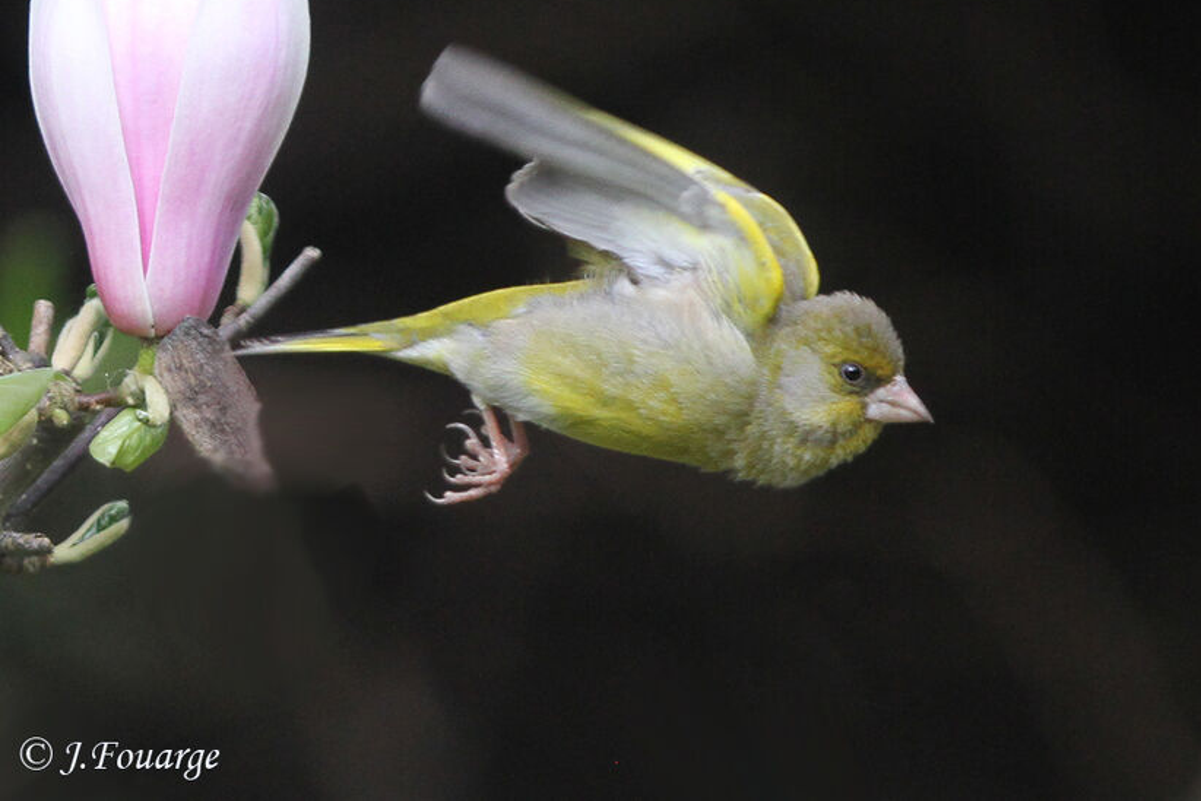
As far as I can tell, the magnolia flower seen at (x=165, y=81) is 46.8 centimetres from the camera.
Along the camera's viewing axis, the greenfinch seen at (x=642, y=310) is 55.1 centimetres out.
From the viewpoint of this photo, the spot at (x=216, y=117) is 46.8 centimetres away.
The Euclidean distance from the greenfinch seen at (x=642, y=310) to the magnolia flower seen at (x=165, y=81) measures 12.8 centimetres.
From where the picture was taken, the spot at (x=143, y=173) is about 47.8 centimetres away.
The spot at (x=130, y=304) sits 48.6 centimetres from the camera.
